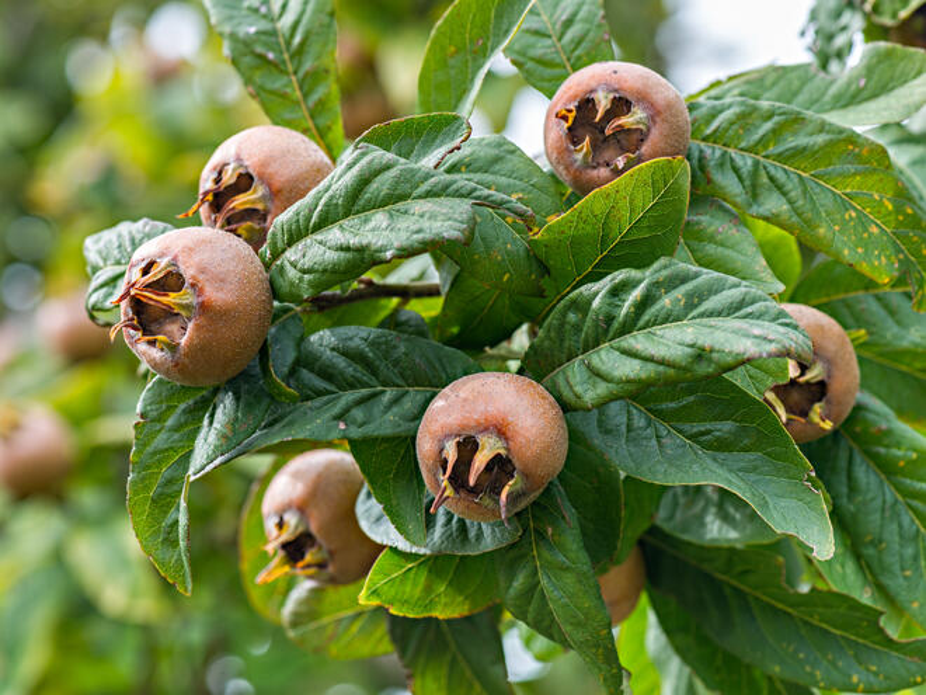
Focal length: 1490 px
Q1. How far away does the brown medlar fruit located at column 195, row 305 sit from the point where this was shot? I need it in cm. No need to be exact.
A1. 38

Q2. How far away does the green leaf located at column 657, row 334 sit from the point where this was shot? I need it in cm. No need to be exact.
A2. 37

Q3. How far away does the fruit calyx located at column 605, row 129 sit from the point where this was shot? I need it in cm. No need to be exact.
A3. 42

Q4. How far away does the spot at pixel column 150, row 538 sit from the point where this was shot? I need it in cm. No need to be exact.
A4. 41

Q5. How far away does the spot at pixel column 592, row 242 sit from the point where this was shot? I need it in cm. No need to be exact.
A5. 40

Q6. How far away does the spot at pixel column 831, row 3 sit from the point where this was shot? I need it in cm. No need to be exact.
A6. 59

